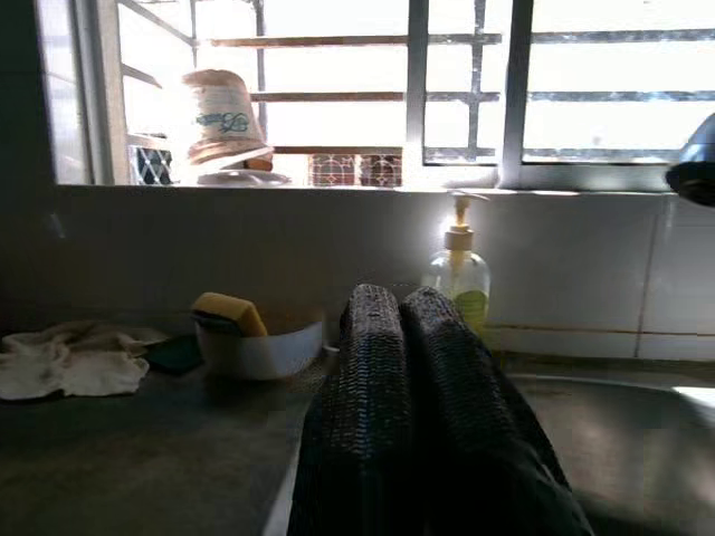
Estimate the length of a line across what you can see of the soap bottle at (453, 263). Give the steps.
Real size ≈ 5.8 cm
Edge pixels: (430, 262), (487, 265)
Size in the image = √((487 - 430)² + (265 - 262)²) = 57 px
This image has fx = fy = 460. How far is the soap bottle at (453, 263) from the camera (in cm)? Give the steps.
Depth = focal length · real size / size in the image = 460 · 5.8 / 57 = 46.8 cm
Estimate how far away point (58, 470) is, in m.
0.326
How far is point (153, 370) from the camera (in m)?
0.487
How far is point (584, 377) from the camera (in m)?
0.488
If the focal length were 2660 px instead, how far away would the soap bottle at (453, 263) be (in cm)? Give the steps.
Depth = focal length · real size / size in the image = 2660 · 5.8 / 57 = 270.7 cm
